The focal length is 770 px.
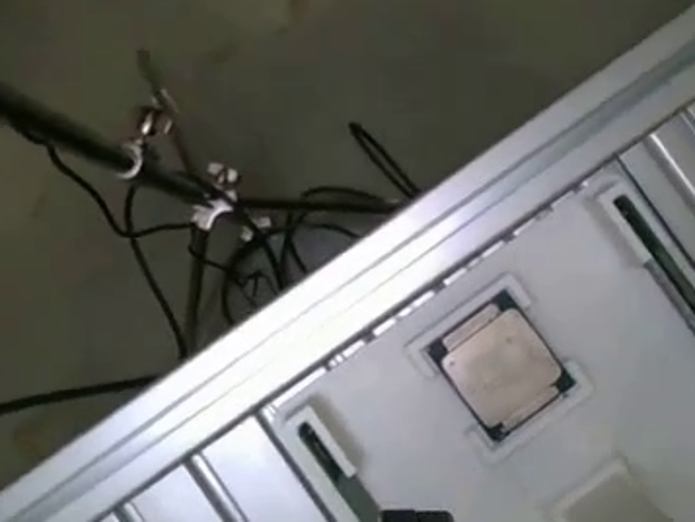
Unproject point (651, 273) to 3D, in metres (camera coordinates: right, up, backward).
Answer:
(0.137, -0.006, -0.343)

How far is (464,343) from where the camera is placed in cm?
33.3

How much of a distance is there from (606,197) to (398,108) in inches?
35.83

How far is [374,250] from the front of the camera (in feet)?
1.173

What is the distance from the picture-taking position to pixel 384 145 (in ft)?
3.954

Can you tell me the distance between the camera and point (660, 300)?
344mm

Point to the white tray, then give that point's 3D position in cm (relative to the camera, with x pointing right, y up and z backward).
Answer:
[616,353], at (12.1, -4.2, -34.3)

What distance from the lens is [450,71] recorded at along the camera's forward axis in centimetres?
120.8

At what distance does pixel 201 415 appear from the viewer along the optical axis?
35.7 centimetres

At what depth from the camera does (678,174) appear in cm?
35.5

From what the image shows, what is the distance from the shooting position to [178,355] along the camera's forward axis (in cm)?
118.9

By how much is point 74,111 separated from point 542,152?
104.6 cm

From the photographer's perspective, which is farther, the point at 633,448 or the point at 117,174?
the point at 117,174

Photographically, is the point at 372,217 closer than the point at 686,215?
No

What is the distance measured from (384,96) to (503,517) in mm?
947

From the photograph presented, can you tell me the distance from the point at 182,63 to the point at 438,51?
1.358 ft

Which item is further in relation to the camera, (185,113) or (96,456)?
(185,113)

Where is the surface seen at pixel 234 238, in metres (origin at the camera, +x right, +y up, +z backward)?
(-0.159, 0.032, -1.086)
